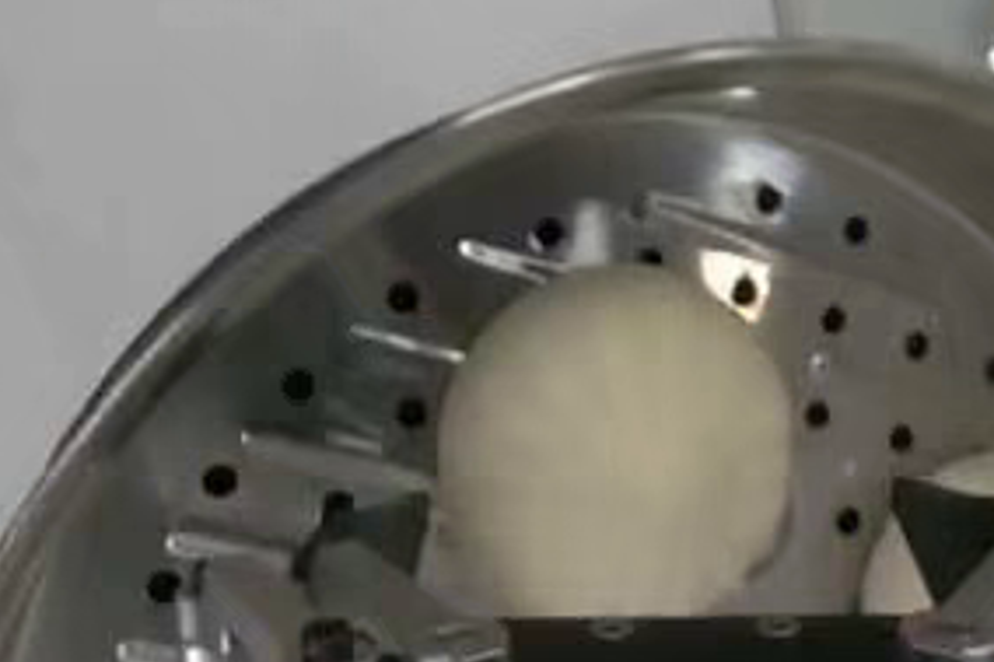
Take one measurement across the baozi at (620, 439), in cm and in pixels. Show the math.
Actual size ≈ 7.9 cm
Edge pixels: (439, 439), (792, 439)
Size in the image = 792 − 439 = 353 px
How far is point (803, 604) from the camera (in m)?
0.278
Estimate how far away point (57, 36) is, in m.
0.361
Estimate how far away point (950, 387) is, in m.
0.291
